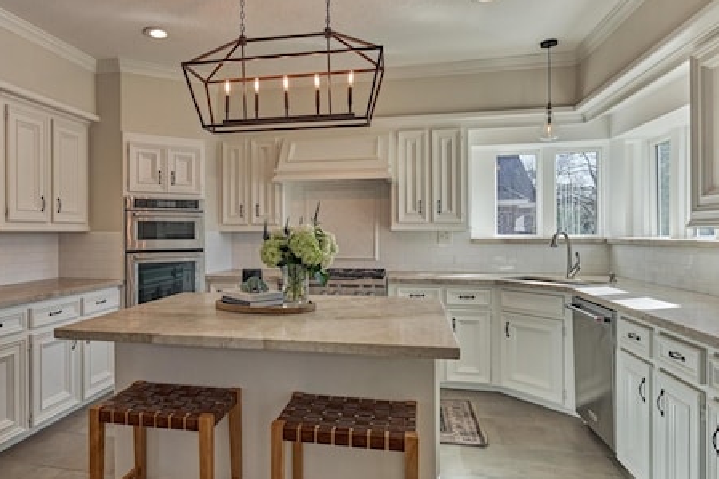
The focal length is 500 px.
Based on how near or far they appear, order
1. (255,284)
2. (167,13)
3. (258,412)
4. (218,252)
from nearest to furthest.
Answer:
(258,412) → (255,284) → (167,13) → (218,252)

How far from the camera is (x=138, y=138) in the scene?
155 inches

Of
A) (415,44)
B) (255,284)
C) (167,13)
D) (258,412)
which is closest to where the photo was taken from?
(258,412)

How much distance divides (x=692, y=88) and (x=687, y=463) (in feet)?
5.47

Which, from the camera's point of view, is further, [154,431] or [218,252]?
[218,252]

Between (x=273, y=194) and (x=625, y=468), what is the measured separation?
3.23 meters

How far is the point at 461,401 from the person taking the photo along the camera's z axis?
12.9 feet

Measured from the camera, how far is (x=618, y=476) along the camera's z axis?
288cm

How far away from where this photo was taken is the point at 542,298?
3.82m

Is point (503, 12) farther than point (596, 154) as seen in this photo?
No

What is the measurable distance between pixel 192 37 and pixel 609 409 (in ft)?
11.9

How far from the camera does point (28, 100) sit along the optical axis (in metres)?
3.19

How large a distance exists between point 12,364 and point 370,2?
313cm

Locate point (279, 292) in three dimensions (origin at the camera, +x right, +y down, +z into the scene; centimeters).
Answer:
(-43, 28, 258)

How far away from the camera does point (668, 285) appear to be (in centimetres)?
354

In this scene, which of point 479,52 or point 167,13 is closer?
point 167,13

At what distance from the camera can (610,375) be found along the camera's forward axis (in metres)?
2.98

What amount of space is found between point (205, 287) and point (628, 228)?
354 centimetres

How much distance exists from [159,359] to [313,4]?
231 centimetres

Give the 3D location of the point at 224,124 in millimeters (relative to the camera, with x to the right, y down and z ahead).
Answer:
(-655, -558, 2334)

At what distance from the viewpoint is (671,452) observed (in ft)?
7.65

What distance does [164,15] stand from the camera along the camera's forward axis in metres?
3.14

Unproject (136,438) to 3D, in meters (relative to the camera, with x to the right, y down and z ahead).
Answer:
(-1.02, 0.91, 2.17)
